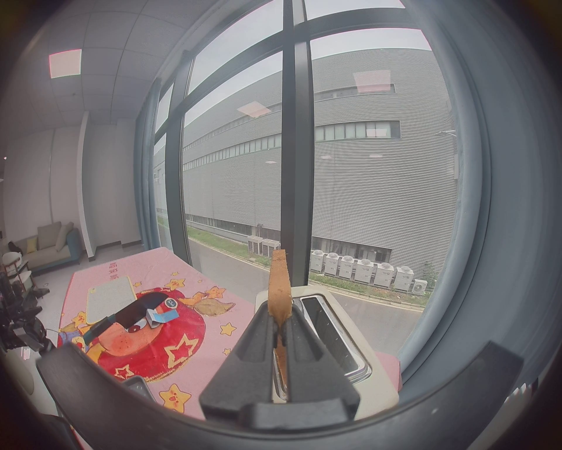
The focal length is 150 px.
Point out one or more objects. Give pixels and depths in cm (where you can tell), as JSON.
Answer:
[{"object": "bread", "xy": [279, 288]}, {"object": "toaster", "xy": [342, 358], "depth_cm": 13.0}]

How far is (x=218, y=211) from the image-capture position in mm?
1162

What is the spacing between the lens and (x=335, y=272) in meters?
0.67

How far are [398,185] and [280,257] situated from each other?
0.58m

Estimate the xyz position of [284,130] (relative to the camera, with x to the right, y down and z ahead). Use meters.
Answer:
(0.018, -0.387, 0.567)

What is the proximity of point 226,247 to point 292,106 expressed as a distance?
1047 mm

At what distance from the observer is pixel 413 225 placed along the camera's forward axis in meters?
0.46

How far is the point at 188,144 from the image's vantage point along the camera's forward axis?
1311 mm

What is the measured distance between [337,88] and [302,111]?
206 mm

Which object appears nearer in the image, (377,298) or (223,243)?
(377,298)

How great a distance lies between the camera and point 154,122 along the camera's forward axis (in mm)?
1532

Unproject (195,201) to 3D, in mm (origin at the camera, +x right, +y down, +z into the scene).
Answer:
(-824, -230, 1366)

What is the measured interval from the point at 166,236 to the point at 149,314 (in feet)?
6.91

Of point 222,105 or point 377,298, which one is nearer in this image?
point 377,298

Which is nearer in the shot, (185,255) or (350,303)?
(350,303)

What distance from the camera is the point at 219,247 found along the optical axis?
1.24 metres

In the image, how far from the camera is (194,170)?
129.4cm

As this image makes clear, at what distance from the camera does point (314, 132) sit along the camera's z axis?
60.4 centimetres
